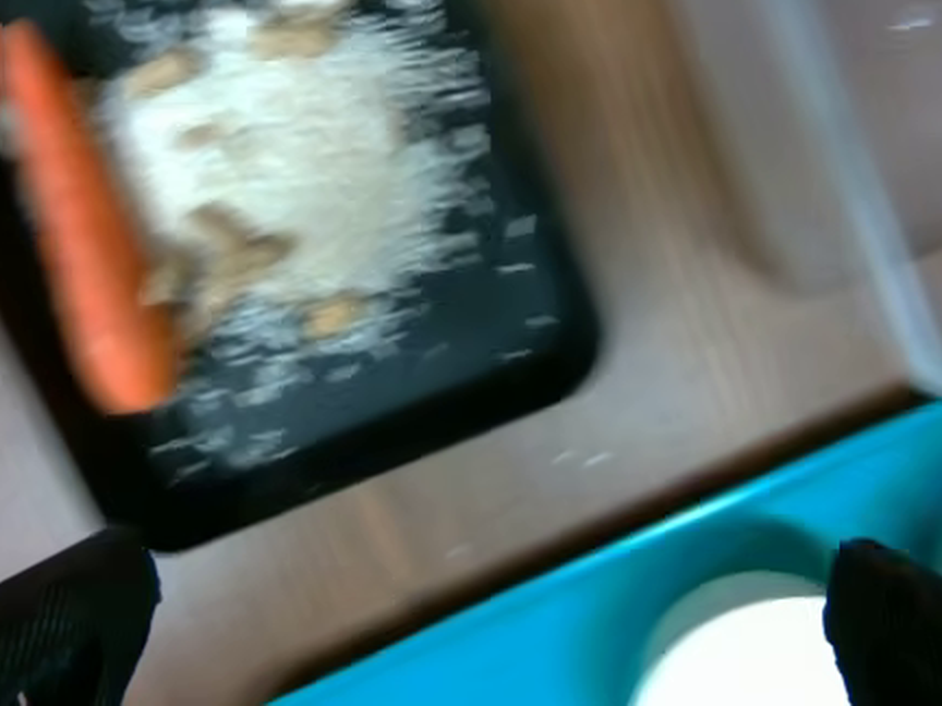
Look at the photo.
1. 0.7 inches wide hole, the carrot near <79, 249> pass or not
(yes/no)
no
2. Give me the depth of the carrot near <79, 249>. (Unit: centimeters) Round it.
23 centimeters
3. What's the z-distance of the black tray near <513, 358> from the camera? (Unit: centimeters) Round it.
27 centimeters
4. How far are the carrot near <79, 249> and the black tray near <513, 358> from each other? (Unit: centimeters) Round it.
15 centimeters
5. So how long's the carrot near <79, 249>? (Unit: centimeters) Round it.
14 centimeters
